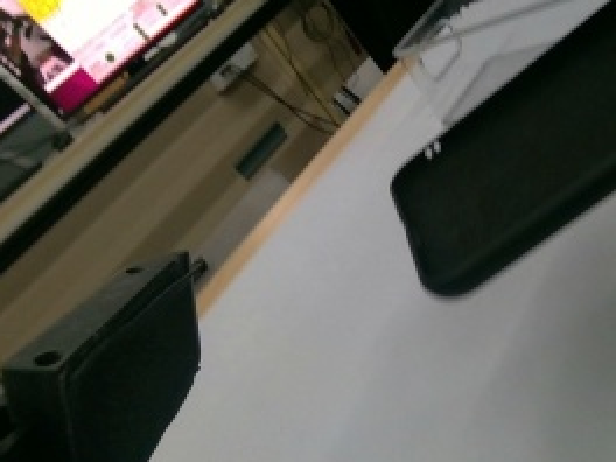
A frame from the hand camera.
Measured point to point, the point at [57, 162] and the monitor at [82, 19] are 58.2 cm apart.
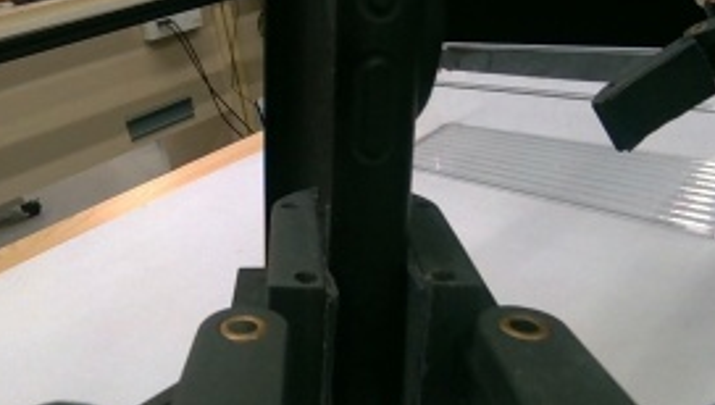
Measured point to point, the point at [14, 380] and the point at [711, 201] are 38.4 cm apart.
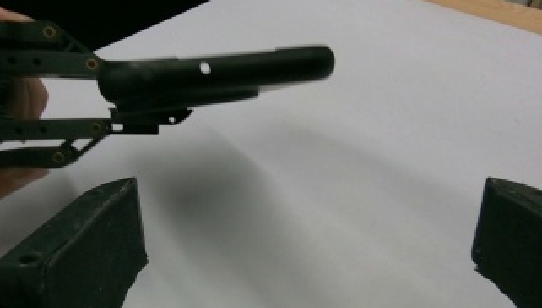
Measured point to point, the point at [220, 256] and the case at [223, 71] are 12.2 cm apart.
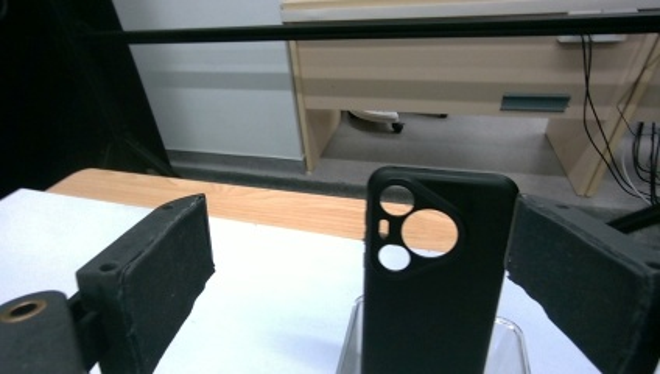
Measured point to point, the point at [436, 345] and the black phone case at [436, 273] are 5.3 cm apart.
